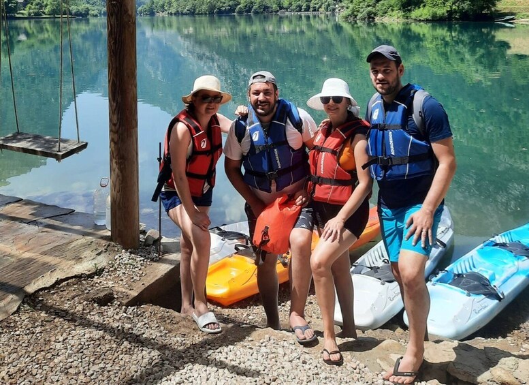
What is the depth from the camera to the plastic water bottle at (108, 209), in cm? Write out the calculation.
Edges: (108, 193), (108, 230)
Actual span across the view ≈ 36.6 cm
Span in pixels = 230 - 193 = 37 px
Focal length ≈ 550 px
Depth = focal length · actual span / span in pixels = 550 · 36.6 / 37 = 544.1 cm
